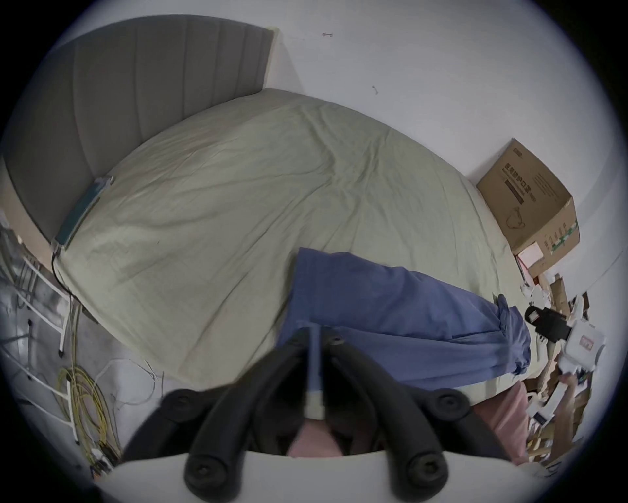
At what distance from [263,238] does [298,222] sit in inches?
2.22

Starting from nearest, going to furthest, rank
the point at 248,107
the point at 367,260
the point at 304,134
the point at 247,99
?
1. the point at 367,260
2. the point at 304,134
3. the point at 248,107
4. the point at 247,99

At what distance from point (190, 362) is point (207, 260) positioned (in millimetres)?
107

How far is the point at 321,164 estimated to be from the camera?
0.350 m

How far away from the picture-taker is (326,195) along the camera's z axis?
29.8 cm

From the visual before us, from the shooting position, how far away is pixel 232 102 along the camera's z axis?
491 mm

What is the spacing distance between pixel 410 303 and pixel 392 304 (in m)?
0.027

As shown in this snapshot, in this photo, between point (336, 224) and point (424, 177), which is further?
point (424, 177)

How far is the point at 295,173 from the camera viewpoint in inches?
12.21

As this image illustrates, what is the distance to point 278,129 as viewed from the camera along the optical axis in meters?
0.401

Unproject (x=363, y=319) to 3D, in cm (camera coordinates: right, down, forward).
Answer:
(5.5, 7.5, 19.4)

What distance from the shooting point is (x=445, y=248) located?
0.335 m

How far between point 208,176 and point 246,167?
6.8 centimetres

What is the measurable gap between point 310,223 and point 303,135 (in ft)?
0.999

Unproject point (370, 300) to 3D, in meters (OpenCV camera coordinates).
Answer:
(0.065, 0.056, 0.205)

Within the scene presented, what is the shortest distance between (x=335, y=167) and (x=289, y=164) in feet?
0.321

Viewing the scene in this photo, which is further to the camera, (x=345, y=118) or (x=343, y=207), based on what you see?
(x=345, y=118)

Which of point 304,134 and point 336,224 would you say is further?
point 304,134

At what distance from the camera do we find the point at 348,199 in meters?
0.309

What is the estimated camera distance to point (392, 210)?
33.6cm

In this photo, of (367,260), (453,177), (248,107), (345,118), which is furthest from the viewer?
(453,177)

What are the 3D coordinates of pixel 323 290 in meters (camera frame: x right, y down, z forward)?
(0.011, 0.041, 0.199)

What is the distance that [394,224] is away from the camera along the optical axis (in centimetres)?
31.3
